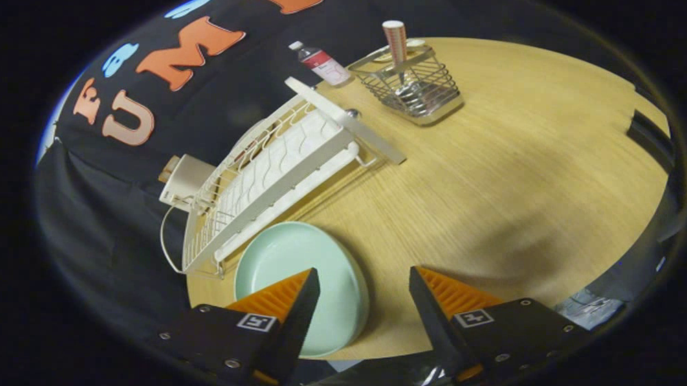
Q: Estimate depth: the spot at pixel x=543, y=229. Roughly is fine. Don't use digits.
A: one hundred twelve millimetres
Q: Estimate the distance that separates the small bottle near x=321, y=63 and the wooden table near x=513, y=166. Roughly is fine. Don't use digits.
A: four hundred forty-seven millimetres
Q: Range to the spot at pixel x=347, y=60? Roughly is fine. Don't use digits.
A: six hundred eleven millimetres
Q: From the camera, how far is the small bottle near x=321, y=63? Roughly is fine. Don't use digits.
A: four hundred eighteen millimetres
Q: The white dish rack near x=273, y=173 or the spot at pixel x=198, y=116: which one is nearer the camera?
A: the white dish rack near x=273, y=173
